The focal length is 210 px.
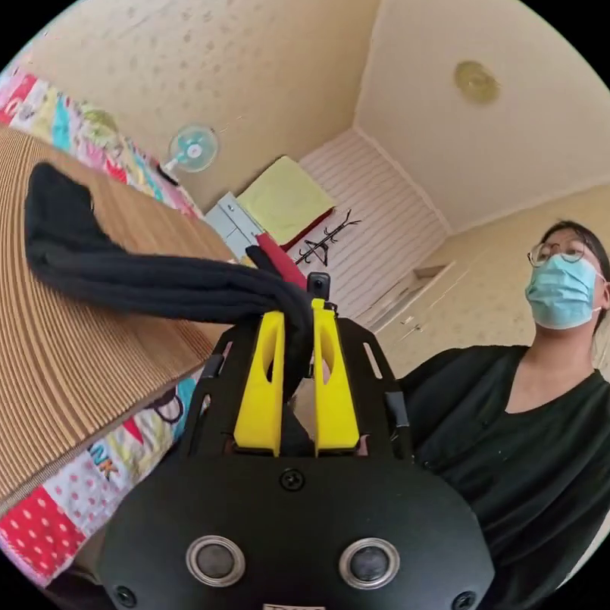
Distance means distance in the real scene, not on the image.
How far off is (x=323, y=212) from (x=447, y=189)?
1.711 m

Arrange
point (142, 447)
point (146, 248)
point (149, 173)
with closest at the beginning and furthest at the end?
point (142, 447) < point (146, 248) < point (149, 173)

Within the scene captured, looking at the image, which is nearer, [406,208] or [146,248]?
[146,248]

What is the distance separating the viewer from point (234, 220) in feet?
7.017

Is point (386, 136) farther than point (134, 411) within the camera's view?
Yes

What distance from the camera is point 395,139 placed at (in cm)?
221.3

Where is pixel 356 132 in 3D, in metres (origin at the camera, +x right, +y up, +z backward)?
(0.765, 2.571, -2.554)

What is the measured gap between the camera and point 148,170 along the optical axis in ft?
2.938

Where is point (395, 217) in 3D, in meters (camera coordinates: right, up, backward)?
(1.234, 1.193, -2.636)

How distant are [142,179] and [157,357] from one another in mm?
1008

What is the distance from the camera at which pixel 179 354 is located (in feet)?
1.211

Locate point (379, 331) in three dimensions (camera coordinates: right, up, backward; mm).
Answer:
(659, -231, -1821)

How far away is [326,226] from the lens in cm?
252.4

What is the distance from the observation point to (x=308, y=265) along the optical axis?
2.516 m

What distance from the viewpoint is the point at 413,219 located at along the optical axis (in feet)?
8.696

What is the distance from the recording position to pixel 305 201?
7.346 feet

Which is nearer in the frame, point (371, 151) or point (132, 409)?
point (132, 409)

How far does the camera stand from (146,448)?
0.623ft

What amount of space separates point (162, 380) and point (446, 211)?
136.42 inches

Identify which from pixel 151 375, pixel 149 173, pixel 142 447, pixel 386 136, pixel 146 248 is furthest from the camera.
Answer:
pixel 386 136

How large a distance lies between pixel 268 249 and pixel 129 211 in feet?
1.743

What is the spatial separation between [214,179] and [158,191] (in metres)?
1.172

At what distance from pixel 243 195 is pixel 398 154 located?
7.184 ft
